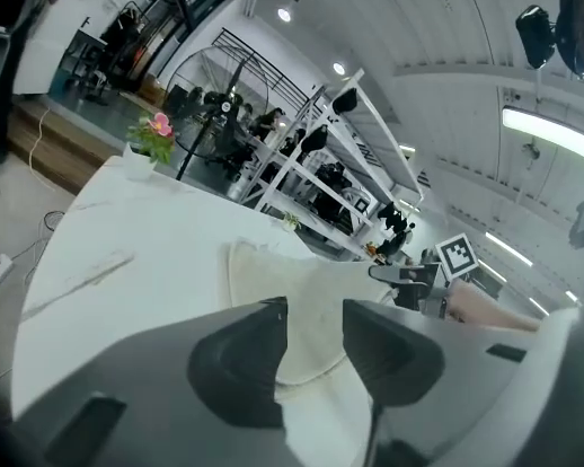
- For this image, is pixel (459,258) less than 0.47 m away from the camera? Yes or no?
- Yes.
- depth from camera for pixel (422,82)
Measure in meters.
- 1.274 m.
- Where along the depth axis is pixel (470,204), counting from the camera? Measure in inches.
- 100.7 in from the camera.
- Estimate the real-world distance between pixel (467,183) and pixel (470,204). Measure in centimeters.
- Around 88.9 cm.
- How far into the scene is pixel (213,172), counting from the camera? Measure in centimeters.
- I'd say 230.1 cm.
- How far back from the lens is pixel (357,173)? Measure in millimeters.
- Depth: 1929 mm.
